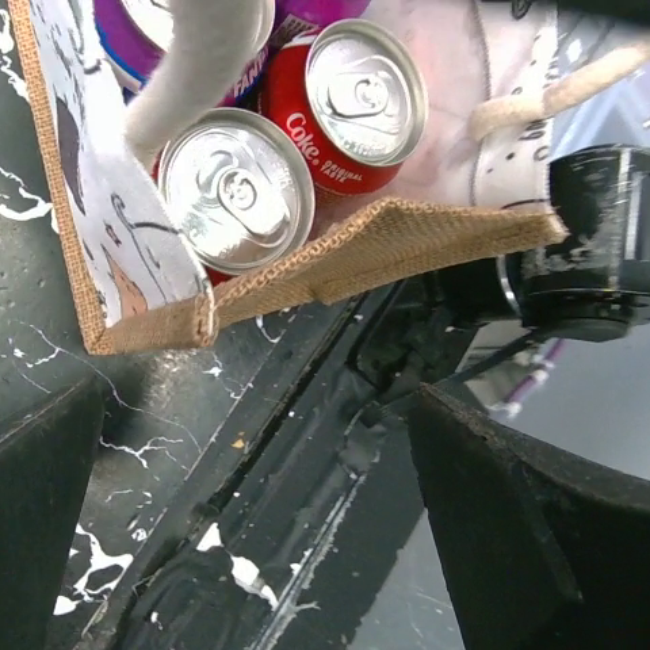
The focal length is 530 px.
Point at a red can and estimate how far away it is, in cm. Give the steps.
Pixel: (344, 91)
Edges: (304, 34), (393, 178)
Span in pixels = sqrt((393 - 304)**2 + (178 - 34)**2) = 169 px
True span ~ 6.0 cm
Depth = focal length * true span / span in pixels = 530 * 6.0 / 169 = 18.8 cm
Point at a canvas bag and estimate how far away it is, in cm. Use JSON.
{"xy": [417, 226], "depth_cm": 15.9}
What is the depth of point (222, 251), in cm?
16.4
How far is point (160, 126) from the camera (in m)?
0.10
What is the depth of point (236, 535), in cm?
28.6
